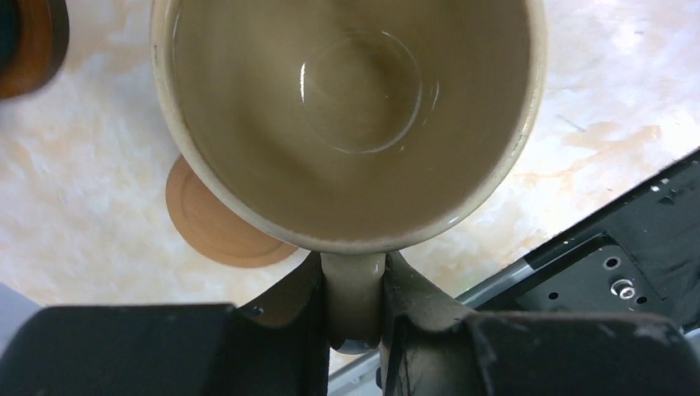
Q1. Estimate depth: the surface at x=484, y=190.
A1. 0.081 meters

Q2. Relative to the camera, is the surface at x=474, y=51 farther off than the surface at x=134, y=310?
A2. yes

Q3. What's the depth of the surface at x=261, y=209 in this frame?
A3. 0.094 meters

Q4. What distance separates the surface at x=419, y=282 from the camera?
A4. 0.095 meters

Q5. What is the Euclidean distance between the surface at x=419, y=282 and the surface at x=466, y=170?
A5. 0.032 meters

